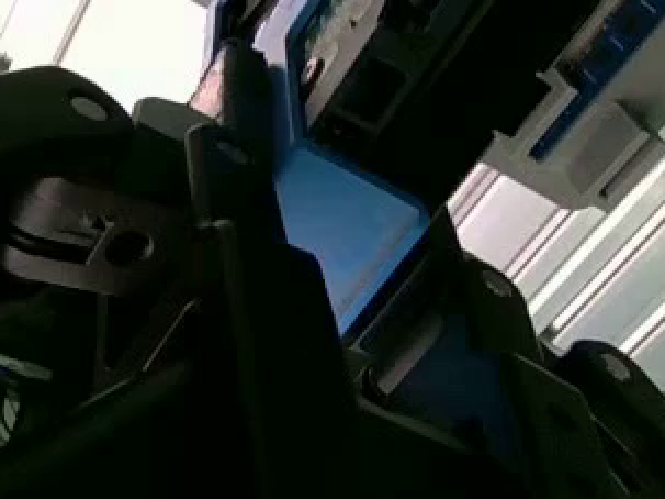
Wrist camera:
Quick one: the spot at x=514, y=242 or the spot at x=159, y=40, which is farther out from the camera?
the spot at x=514, y=242
Give me the direct distance from the spot at x=514, y=242 to the spot at x=277, y=111. [cm] Round it.
approximately 27 centimetres
please estimate depth for the spot at x=530, y=251
[cm] Round it.
approximately 40 centimetres
Can you tell how far the spot at x=183, y=300 is from the camera, in cm? Round it.
approximately 9 centimetres
depth from camera for the spot at x=126, y=157
[cm] Round it.
approximately 11 centimetres
